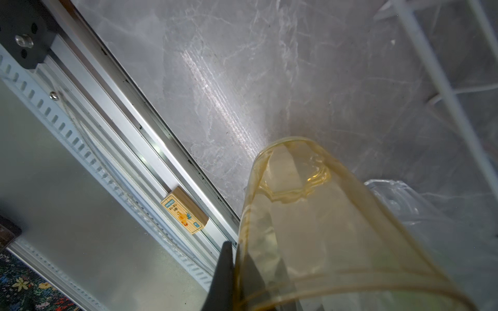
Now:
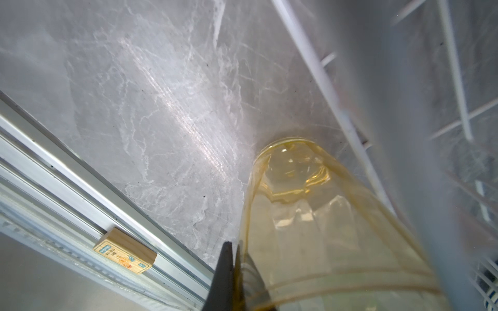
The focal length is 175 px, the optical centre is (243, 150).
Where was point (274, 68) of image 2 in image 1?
[331, 21]
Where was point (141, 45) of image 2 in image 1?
[218, 15]
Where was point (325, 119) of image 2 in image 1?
[385, 71]
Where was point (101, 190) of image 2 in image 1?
[172, 150]
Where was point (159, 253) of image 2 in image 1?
[210, 218]
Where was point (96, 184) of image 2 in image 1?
[169, 143]
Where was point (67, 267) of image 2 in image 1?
[138, 222]
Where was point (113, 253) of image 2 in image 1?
[175, 208]
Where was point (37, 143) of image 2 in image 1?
[134, 106]
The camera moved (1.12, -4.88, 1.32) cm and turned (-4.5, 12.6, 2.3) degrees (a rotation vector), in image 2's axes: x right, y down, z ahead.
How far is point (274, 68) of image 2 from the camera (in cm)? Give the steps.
Match in image 1: (331, 21)
Lens distortion: small, but non-square pixels can throw off triangulation
Depth by eye ≈ 11.8 cm
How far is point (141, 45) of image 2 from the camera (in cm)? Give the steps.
Match in image 1: (218, 15)
Lens distortion: small, but non-square pixels can throw off triangulation
Depth by eye ≈ 11.2 cm
